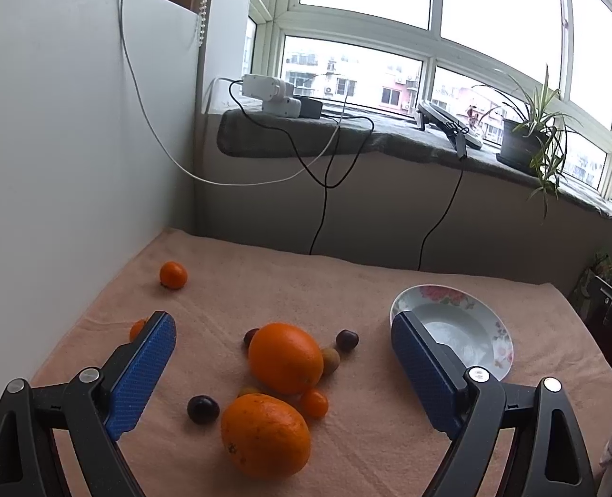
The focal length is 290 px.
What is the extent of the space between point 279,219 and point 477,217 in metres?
0.435

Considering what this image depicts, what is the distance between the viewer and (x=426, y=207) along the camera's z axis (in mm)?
561

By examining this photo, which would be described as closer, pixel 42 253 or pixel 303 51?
pixel 42 253

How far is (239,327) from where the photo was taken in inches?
12.62

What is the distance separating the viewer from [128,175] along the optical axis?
1.069 ft

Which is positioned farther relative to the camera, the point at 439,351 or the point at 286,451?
the point at 286,451

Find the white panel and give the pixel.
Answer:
(27, 155)

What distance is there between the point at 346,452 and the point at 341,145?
1.565 ft

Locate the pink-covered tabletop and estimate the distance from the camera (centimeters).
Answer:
(384, 298), 40.4 centimeters

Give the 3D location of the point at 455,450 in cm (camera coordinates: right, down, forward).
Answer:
(3.4, 4.5, 4.8)

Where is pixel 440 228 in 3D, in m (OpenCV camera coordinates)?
(0.287, -0.040, 0.579)

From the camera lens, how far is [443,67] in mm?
1028

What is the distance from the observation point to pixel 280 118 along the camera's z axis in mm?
503

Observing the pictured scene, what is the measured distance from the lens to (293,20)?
3.130 ft

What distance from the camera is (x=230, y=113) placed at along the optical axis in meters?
0.500

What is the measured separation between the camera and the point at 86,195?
0.249 meters

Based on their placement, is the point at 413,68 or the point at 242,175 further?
the point at 413,68

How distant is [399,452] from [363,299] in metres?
0.221

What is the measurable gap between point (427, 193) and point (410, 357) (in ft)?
1.701
